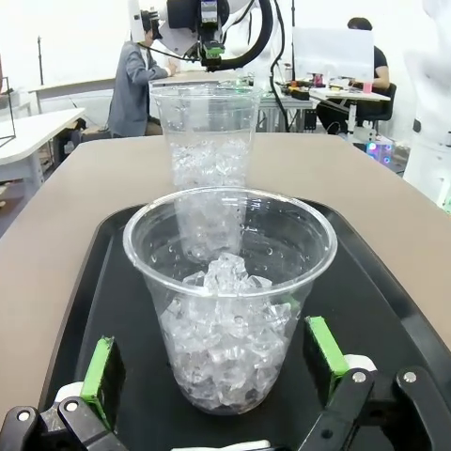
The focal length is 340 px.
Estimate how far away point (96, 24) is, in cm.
282.5
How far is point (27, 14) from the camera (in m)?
2.673
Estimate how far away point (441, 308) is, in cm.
24.0
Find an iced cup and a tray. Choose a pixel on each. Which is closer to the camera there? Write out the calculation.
Iced cup: pixel (226, 307), depth ≈ 11.6 cm
Tray: pixel (375, 321), depth ≈ 23.3 cm
Compare the depths: 11.6 < 23.3
Answer: iced cup
